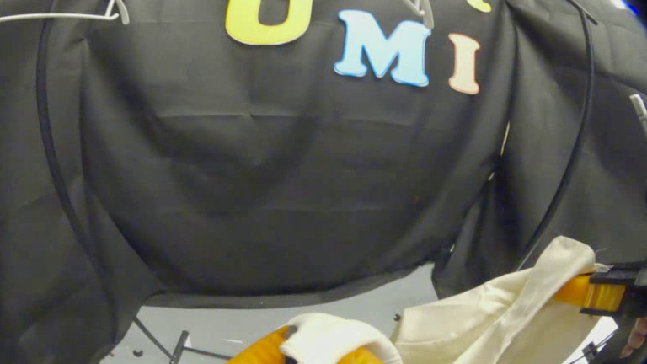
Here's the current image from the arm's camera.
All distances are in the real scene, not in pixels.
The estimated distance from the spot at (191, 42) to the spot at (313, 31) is 39 cm.
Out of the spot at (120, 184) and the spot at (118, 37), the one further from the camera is the spot at (120, 184).
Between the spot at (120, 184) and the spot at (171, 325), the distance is 77 cm.
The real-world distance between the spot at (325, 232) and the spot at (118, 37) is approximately 114 cm.
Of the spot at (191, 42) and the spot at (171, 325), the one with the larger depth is the spot at (171, 325).
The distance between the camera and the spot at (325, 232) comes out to 106 cm.
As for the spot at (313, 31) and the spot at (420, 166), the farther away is the spot at (420, 166).
